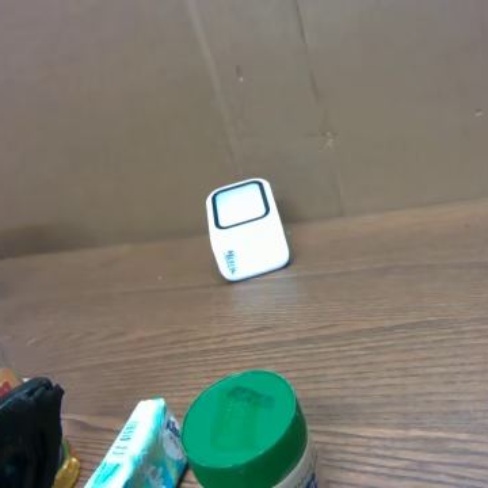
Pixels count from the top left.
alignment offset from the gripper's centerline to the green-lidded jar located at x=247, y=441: 23 millimeters left, 111 millimeters down
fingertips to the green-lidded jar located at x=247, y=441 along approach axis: 87 millimeters
